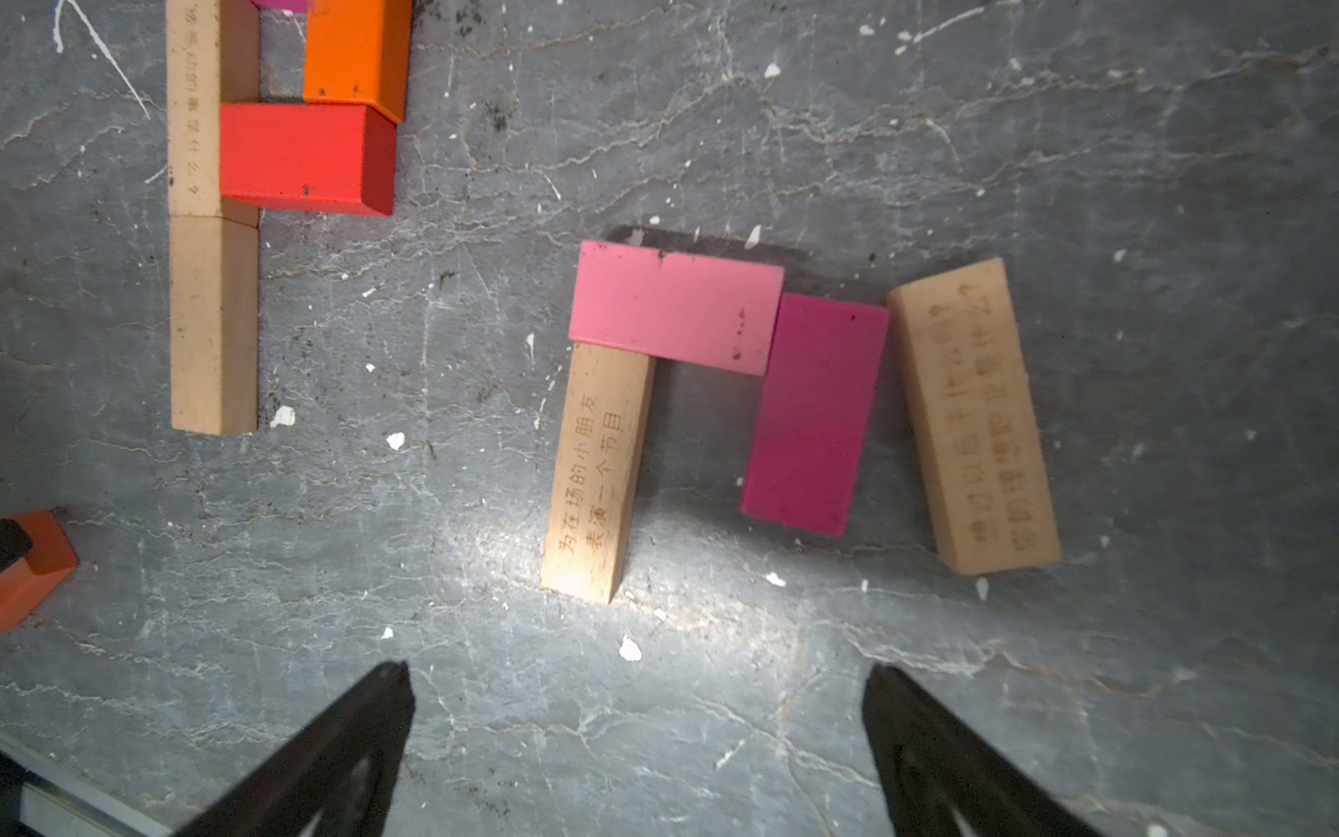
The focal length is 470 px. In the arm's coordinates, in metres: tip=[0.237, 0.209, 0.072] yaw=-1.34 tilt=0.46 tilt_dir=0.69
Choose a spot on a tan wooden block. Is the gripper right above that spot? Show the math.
Tan wooden block: pixel (964, 376)
Going straight down, the gripper lands at: (688, 571)
Gap right in the picture ≈ 0.074 m
Gap up in the picture ≈ 0.061 m
Picture right, in the arm's axes = (cos(yaw), sin(yaw)) = (cos(-1.34), sin(-1.34)) = (0.229, -0.973)
Picture up, in the arm's axes = (-sin(yaw), cos(yaw)) = (0.973, 0.229)
Move = gap right × picture right + gap up × picture up = 0.074 × (0.229, -0.973) + 0.061 × (0.973, 0.229) = (0.076, -0.058) m
Target = tip + move = (0.237, 0.209) + (0.076, -0.058) = (0.313, 0.151) m
Length of the move = √(0.076² + (-0.058)²) = 0.096 m
Lined up (within 0.02 m)? 0.096 ≥ 0.02, so no
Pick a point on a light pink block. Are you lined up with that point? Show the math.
Light pink block: pixel (676, 306)
Going straight down, the gripper lands at: (688, 571)
Gap right in the picture ≈ -0.002 m
Gap up in the picture ≈ 0.080 m
Picture right, in the arm's axes = (cos(yaw), sin(yaw)) = (cos(-1.34), sin(-1.34)) = (0.229, -0.973)
Picture up, in the arm's axes = (-sin(yaw), cos(yaw)) = (0.973, 0.229)
Move = gap right × picture right + gap up × picture up = -0.002 × (0.229, -0.973) + 0.080 × (0.973, 0.229) = (0.077, 0.020) m
Target = tip + move = (0.237, 0.209) + (0.077, 0.020) = (0.314, 0.229) m
Length of the move = √(0.077² + 0.020²) = 0.080 m
Lined up (within 0.02 m)? 0.080 ≥ 0.02, so no
